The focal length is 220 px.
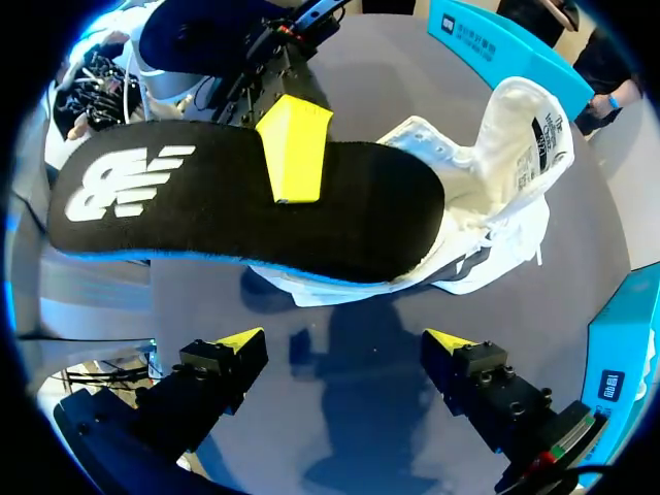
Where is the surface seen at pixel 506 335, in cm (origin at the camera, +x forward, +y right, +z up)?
(17.6, 17.8, -9.0)

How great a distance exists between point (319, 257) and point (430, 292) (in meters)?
0.15

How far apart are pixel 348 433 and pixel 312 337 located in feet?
0.38

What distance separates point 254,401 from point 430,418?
19.2cm

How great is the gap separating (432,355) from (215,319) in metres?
0.23

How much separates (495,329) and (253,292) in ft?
0.86

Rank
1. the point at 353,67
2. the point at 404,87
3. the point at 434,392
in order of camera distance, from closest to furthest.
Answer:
the point at 434,392 → the point at 404,87 → the point at 353,67

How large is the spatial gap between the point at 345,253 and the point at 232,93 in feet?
0.38

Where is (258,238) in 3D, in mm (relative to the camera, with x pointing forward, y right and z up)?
(67, -28, 5)

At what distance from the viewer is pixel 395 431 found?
0.547 ft

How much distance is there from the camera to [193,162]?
0.05m

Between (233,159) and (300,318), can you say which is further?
(300,318)

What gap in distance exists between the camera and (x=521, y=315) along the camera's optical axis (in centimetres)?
17.8

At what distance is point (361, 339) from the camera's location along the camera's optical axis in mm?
193

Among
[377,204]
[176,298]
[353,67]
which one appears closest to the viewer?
[377,204]

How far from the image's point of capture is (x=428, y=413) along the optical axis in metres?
0.17

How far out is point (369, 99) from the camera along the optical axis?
25.8 cm

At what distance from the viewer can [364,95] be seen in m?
0.26

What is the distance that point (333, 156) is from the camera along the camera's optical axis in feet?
0.27

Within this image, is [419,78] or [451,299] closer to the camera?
[451,299]

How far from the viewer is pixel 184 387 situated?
0.148 ft

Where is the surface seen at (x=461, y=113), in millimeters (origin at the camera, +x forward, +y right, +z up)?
(242, 176, 210)
